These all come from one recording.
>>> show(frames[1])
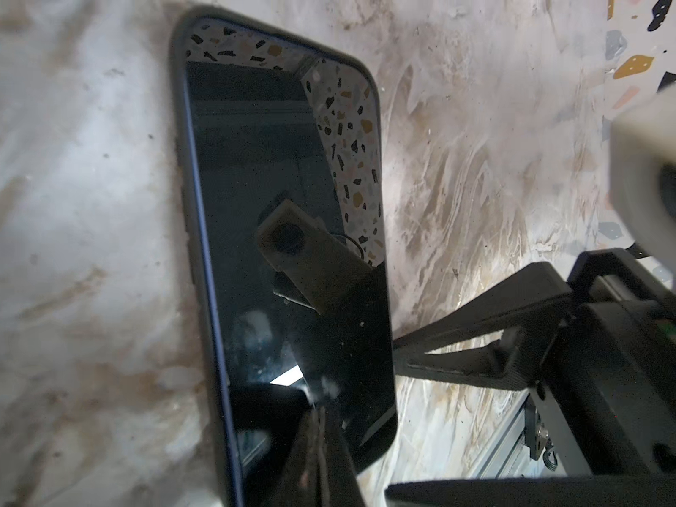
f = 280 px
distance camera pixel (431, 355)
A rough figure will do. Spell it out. one hundred forty-three millimetres
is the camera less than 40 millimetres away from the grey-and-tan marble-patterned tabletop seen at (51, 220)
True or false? false
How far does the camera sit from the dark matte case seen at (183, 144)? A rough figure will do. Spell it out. eighty millimetres
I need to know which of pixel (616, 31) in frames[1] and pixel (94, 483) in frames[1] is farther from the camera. pixel (616, 31) in frames[1]
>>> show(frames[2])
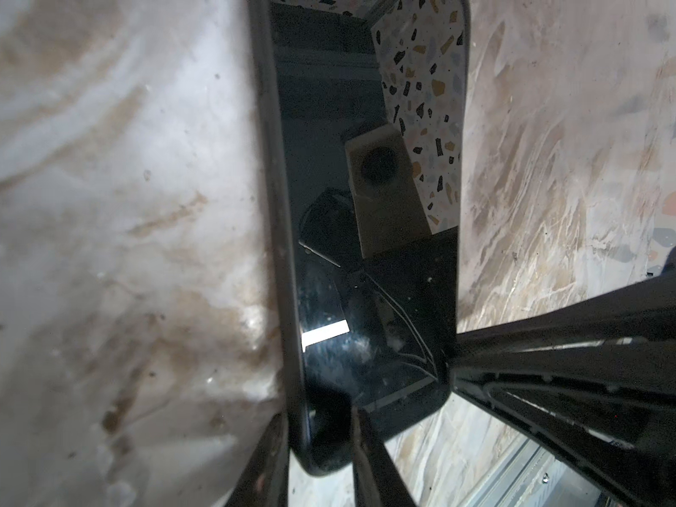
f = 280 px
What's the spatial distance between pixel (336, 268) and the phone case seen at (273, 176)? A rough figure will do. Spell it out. thirty-two millimetres
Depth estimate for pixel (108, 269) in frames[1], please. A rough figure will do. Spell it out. seventy millimetres
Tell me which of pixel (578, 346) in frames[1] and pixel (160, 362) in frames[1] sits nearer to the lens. pixel (160, 362) in frames[1]
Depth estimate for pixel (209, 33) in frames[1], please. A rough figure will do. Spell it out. eighty-one millimetres
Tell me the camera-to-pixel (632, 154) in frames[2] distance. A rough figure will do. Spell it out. three hundred fourteen millimetres
